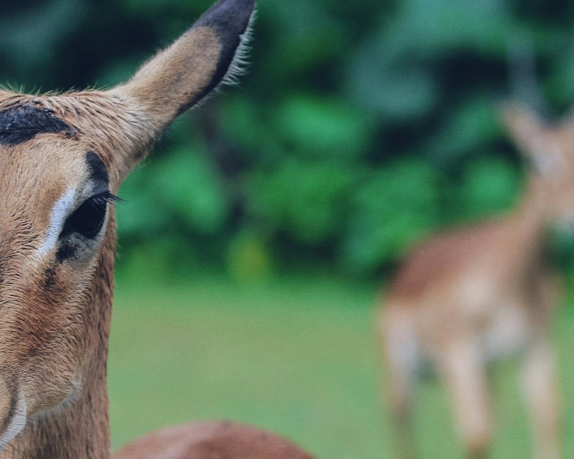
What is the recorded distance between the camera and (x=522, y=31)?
14574mm

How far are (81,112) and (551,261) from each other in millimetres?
5043

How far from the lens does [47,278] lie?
237 cm

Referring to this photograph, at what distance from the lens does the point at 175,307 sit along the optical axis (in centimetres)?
1245

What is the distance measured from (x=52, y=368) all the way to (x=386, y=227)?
11406 mm

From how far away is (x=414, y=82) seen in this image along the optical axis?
14.6 meters

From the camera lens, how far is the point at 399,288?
285 inches

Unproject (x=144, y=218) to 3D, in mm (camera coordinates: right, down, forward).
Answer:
(-1437, -108, 14122)

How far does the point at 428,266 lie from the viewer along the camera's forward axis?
723 centimetres

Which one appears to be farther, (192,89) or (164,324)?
(164,324)

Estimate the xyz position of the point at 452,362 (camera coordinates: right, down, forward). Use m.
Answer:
(0.79, 0.64, 6.71)

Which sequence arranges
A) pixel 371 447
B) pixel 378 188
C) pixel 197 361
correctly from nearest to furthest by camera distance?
1. pixel 371 447
2. pixel 197 361
3. pixel 378 188

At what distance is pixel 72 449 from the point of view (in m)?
2.50

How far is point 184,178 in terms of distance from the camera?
14.1 metres

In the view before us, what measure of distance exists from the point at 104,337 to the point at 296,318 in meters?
9.69

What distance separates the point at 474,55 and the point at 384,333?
7.92 meters

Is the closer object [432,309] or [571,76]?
[432,309]

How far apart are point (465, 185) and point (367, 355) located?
3.50 meters

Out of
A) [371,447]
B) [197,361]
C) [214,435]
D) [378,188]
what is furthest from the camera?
[378,188]

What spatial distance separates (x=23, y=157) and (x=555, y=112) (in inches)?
490

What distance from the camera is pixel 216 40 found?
270cm

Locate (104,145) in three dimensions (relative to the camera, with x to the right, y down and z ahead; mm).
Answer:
(-337, -154, 2578)
